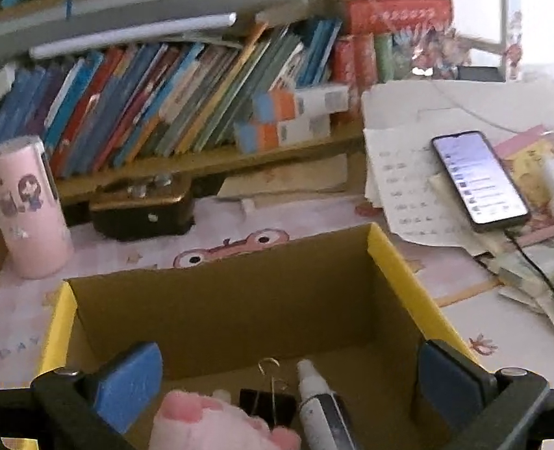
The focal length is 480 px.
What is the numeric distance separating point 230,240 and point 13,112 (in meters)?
0.420

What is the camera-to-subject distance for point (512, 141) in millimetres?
591

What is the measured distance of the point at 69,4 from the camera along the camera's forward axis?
560 mm

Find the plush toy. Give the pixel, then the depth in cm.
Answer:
(221, 433), 24.6 cm

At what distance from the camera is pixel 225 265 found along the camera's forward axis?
356 millimetres

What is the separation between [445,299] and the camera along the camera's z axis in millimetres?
461

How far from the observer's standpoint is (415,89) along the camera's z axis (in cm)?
68.1

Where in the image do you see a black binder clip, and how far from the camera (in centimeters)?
(268, 400), 36.6 centimeters

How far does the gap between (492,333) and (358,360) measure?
13.0 cm

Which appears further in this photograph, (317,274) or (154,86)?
(154,86)

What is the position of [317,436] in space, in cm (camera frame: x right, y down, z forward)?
(2.7, 14.2, 30.4)

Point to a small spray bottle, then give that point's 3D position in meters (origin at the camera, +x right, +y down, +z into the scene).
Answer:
[328, 423], at (0.035, 0.135, 0.309)

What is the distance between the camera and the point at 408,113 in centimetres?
65.9

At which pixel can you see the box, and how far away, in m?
(234, 300), 0.371 m

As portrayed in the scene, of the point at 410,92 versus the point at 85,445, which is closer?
the point at 85,445

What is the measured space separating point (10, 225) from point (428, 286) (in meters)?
0.492

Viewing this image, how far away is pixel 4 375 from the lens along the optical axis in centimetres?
41.6

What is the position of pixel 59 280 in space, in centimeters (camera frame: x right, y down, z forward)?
(-27.3, 6.9, 56.3)

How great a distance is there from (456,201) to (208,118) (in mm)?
419

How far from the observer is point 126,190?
63.2 cm

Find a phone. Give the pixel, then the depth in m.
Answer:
(479,180), 0.555 m

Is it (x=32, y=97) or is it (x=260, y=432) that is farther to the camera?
(x=32, y=97)
